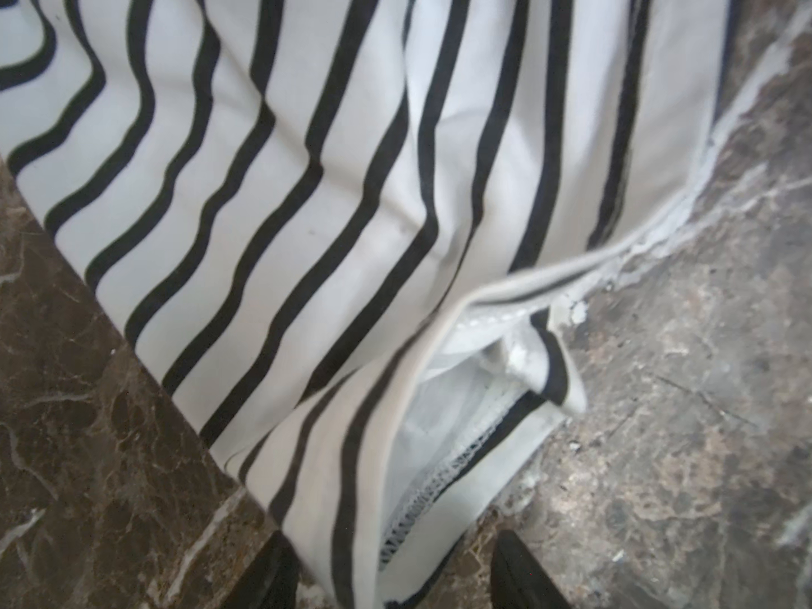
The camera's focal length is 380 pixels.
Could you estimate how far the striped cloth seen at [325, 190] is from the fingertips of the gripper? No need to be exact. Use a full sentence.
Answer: The Euclidean distance from the gripper fingertips to the striped cloth is 10 cm.
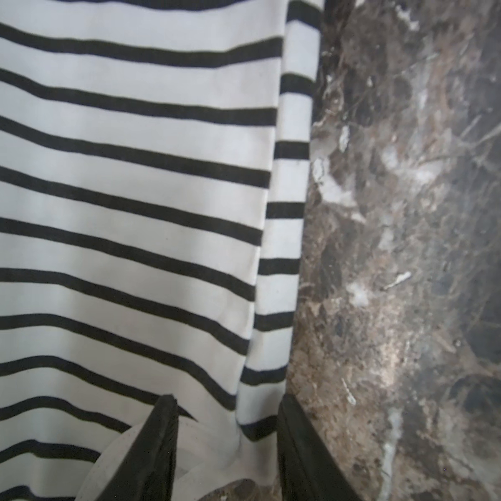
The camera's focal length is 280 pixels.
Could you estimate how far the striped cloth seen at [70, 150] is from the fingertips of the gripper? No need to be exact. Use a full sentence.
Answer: The Euclidean distance from the gripper fingertips to the striped cloth is 11 cm.
